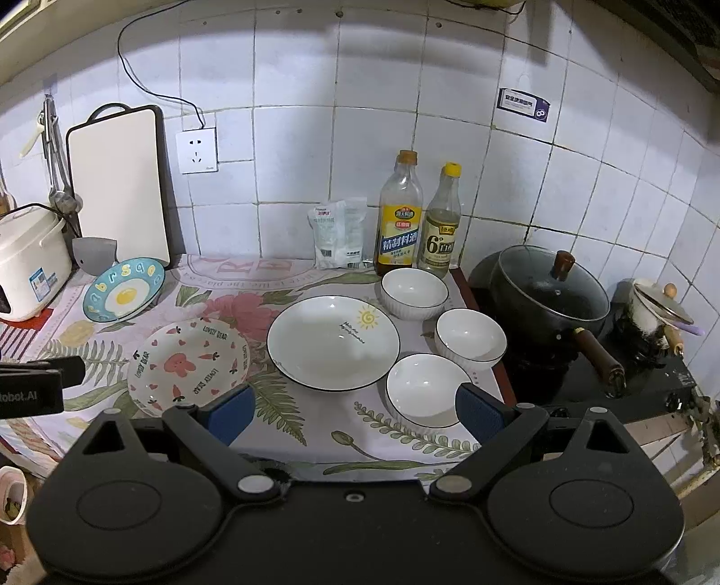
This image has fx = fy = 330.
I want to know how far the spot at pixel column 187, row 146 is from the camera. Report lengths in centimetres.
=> It's about 55.2 cm away.
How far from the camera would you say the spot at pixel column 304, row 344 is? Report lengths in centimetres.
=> That's 53.3 cm.
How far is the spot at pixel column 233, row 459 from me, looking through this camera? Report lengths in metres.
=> That's 0.064 m.
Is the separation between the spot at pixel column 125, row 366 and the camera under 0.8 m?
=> yep
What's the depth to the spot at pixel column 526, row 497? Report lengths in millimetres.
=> Approximately 48 mm.
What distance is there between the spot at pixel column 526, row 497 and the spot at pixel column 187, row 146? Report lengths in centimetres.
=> Roughly 72.0 cm.
